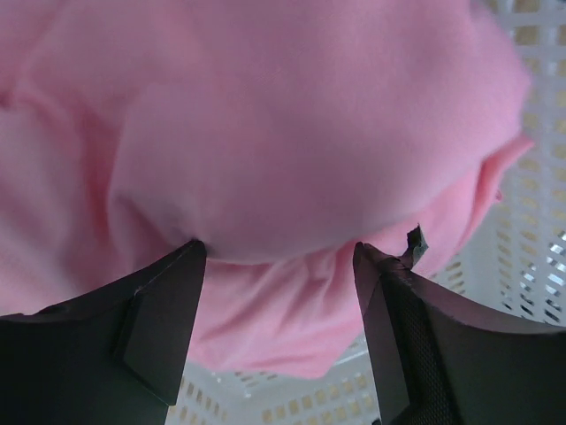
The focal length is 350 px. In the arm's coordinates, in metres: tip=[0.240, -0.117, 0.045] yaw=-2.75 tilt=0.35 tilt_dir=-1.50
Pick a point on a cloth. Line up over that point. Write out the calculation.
Cloth: pixel (279, 132)
Spot straight below the gripper: (277, 253)
Error right in the picture: about 0.001 m
Error up in the picture: about 0.053 m
Picture right, in the arm's axes = (cos(yaw), sin(yaw)) = (cos(-2.75), sin(-2.75)) = (-0.924, -0.382)
Picture up, in the arm's axes = (-sin(yaw), cos(yaw)) = (0.382, -0.924)
Move = error right * picture right + error up * picture up = 0.001 * (-0.924, -0.382) + 0.053 * (0.382, -0.924) = (0.019, -0.049) m
New position = tip + move = (0.240, -0.117) + (0.019, -0.049) = (0.259, -0.166) m
Distance to move = sqrt(0.019^2 + (-0.049)^2) = 0.053 m
Lined up before moving (within 0.02 m)? 0.053 >= 0.02, so no
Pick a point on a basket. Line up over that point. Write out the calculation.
Basket: pixel (517, 248)
Spot straight below the gripper: (277, 253)
Error right in the picture: about 0.137 m
Error up in the picture: about -0.023 m
Picture right, in the arm's axes = (cos(yaw), sin(yaw)) = (cos(-2.75), sin(-2.75)) = (-0.924, -0.382)
Picture up, in the arm's axes = (-sin(yaw), cos(yaw)) = (0.382, -0.924)
Move = error right * picture right + error up * picture up = 0.137 * (-0.924, -0.382) + (-0.023) * (0.382, -0.924) = (-0.135, -0.031) m
New position = tip + move = (0.240, -0.117) + (-0.135, -0.031) = (0.105, -0.148) m
Distance to move = sqrt((-0.135)^2 + (-0.031)^2) = 0.139 m
Lined up before moving (within 0.02 m)? 0.139 >= 0.02, so no
